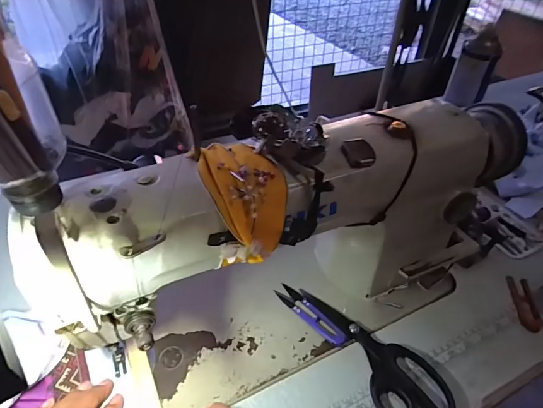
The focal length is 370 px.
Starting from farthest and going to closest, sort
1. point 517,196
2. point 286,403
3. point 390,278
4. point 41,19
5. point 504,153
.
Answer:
point 41,19 > point 517,196 > point 390,278 > point 504,153 > point 286,403

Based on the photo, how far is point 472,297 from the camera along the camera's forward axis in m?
0.47

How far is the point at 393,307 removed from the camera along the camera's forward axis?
17.81 inches

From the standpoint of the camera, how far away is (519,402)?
86.3 cm

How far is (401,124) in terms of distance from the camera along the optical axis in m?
0.35

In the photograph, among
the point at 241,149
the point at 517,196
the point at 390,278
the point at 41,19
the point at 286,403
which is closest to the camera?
the point at 241,149

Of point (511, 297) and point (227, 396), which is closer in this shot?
point (227, 396)

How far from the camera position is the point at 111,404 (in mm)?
353

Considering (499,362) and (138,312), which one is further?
(499,362)

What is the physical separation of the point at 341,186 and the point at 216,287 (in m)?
0.24

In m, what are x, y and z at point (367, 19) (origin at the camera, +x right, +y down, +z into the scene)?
(0.467, -0.897, 1.826)

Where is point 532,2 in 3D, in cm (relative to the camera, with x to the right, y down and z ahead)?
(133.8, -102.9, 191.7)

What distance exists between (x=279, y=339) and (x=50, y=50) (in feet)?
4.51

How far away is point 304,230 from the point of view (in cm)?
31.4

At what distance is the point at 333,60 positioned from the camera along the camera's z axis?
192.4cm

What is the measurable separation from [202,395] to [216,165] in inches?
9.40

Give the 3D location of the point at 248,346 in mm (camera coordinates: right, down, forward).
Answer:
(-26, 158, 414)

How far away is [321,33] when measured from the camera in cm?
182.6

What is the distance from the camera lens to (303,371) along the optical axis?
1.298 ft

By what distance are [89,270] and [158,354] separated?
0.629ft

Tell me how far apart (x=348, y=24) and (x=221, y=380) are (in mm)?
1833

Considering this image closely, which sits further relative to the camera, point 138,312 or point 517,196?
point 517,196

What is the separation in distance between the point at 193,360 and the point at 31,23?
137.7cm
